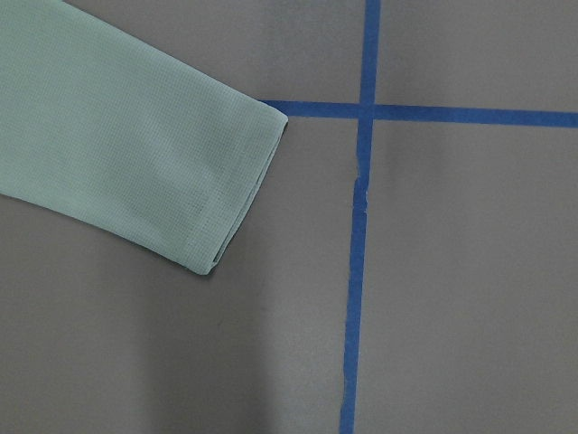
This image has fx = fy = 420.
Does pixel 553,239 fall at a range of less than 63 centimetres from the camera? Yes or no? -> Yes
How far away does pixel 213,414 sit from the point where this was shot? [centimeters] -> Approximately 29.9 centimetres
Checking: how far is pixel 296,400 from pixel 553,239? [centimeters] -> Approximately 20.9 centimetres
